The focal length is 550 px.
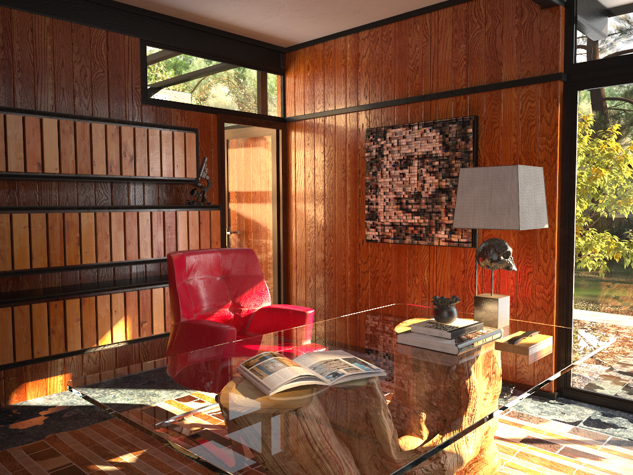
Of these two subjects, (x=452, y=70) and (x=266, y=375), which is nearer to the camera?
(x=266, y=375)

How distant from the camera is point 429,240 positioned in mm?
3849

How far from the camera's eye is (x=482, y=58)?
3583 millimetres

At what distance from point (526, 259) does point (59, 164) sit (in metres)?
2.89

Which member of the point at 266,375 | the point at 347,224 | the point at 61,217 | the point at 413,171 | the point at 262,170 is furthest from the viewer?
the point at 262,170

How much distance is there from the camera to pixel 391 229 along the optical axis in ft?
13.4

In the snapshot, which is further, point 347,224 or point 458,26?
point 347,224

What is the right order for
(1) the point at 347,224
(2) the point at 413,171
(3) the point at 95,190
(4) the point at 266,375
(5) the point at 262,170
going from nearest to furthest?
(4) the point at 266,375
(3) the point at 95,190
(2) the point at 413,171
(1) the point at 347,224
(5) the point at 262,170

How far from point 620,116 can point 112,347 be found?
3340 millimetres

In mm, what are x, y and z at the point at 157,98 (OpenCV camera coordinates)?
(-1159, -1010, 3991)

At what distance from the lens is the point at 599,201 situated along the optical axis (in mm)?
3211

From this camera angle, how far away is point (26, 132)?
120 inches

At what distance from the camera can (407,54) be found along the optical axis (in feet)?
13.1

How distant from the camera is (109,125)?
133 inches

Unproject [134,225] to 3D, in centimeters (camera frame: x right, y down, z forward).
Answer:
(-117, -8, 353)

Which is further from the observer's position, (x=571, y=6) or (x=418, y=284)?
(x=418, y=284)

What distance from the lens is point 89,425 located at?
302 centimetres

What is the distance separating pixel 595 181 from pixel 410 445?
2.53 metres

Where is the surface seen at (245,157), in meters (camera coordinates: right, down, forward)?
(-0.67, -0.75, 5.12)

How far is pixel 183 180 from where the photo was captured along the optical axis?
12.5ft

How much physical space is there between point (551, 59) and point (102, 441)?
3.31 meters

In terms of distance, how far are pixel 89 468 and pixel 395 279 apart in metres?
2.43

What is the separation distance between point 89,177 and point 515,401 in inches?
108
